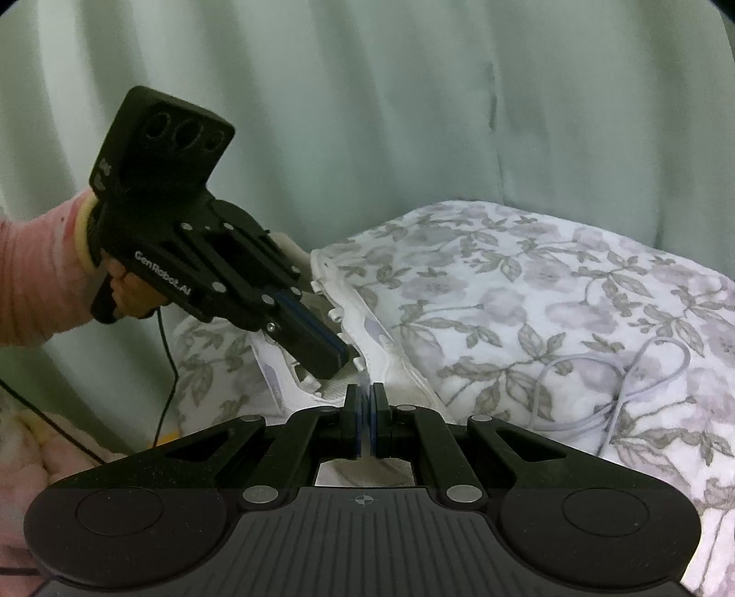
Which sits in front relative to the camera, the point at (367,314) or the point at (535,218)?
The point at (367,314) is the nearer one.
Is the point at (467,167) or is the point at (253,544) the farther one from the camera?
The point at (467,167) is the more distant one.
the depth at the point at (437,274)? [millimeters]
About 390 millimetres from the camera.
Estimate depth: the point at (278,72). [millimeters]
The camera is 435 millimetres from the point at (278,72).
How far off is the point at (645,250) from whoever took this picture? [millimeters]
That's 320 millimetres.
